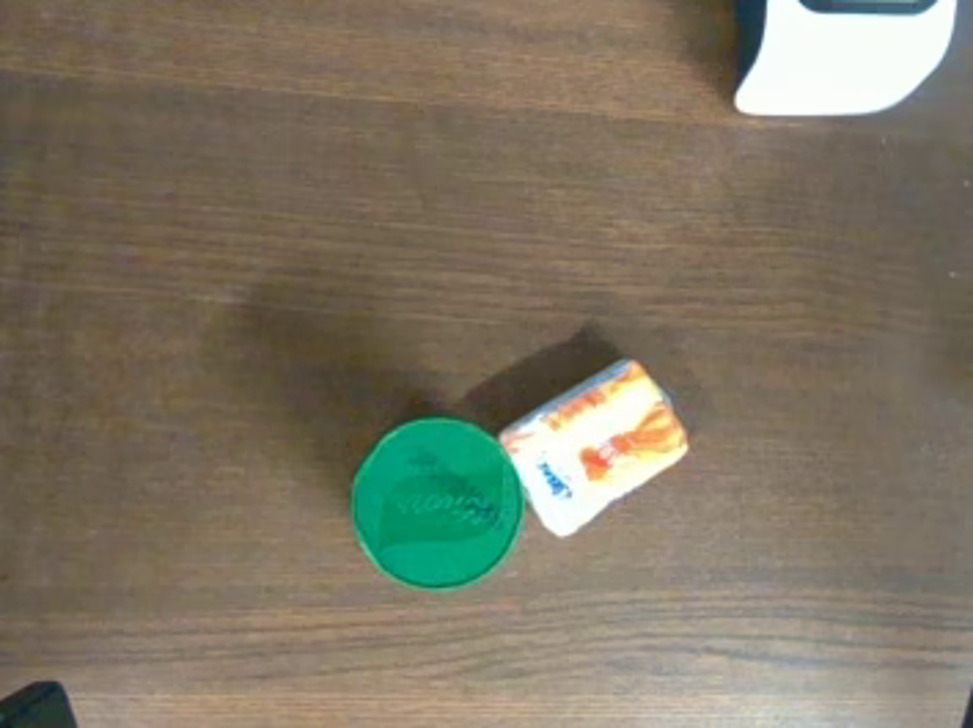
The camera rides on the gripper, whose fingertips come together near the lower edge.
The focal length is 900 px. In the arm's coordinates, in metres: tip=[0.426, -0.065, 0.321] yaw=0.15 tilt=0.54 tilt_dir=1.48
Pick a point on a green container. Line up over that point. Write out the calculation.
Green container: pixel (435, 482)
Spot straight below the gripper: (434, 541)
Offset right in the image ~ 0.000 m
Offset up in the image ~ 0.022 m
Image right, in the arm's axes = (cos(yaw), sin(yaw)) = (cos(0.15), sin(0.15)) = (0.989, 0.149)
Image up, in the arm's axes = (-sin(yaw), cos(yaw)) = (-0.149, 0.989)
Move = offset right * image right + offset up * image up = 0.000 * (0.989, 0.149) + 0.022 * (-0.149, 0.989) = (-0.003, 0.022) m
New position = tip + move = (0.426, -0.065) + (-0.003, 0.022) = (0.423, -0.043) m
Length of the move = sqrt((-0.003)**2 + 0.022**2) = 0.022 m
Already lined up (within 0.02 m)? 0.022 >= 0.02, so no
